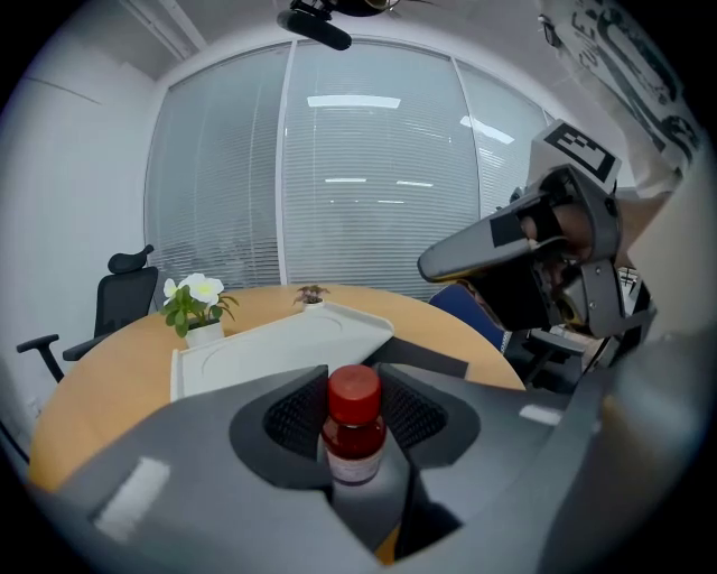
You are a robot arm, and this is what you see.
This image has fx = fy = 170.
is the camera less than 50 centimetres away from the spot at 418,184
No.
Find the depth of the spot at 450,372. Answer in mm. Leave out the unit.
223
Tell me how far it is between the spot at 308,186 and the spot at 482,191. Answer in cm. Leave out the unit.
98.5
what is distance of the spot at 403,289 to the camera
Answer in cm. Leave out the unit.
89.9
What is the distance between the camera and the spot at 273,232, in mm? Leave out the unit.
776
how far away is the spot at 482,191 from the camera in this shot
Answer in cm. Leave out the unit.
79.0
